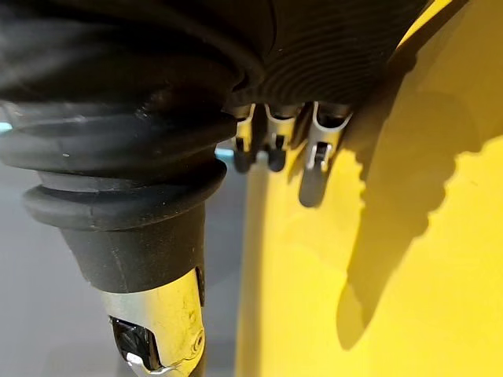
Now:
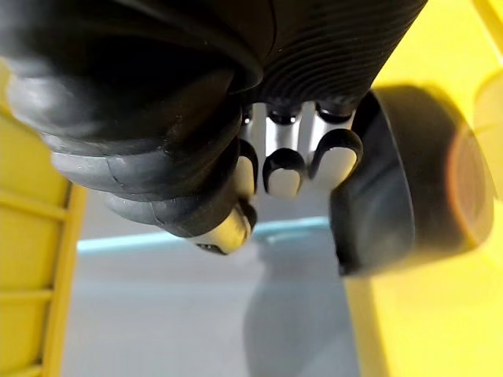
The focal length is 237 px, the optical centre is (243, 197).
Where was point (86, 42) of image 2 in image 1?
on the gripper
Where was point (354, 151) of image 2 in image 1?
moved
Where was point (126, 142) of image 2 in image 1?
on the gripper
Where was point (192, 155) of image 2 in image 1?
on the gripper
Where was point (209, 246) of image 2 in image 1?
on the gripper
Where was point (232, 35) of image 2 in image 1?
on the gripper
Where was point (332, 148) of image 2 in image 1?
moved
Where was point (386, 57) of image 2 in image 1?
on the gripper
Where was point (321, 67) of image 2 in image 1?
on the gripper
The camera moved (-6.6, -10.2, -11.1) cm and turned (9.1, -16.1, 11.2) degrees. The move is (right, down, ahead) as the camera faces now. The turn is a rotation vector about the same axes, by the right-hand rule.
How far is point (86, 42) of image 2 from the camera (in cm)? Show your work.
Same point in image 1: it moves with the camera, so can't triangulate
Estimated depth ≈ 4.1 cm
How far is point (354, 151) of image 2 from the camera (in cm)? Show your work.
Same point in image 1: it moved, so can't triangulate
Estimated depth ≈ 10.3 cm
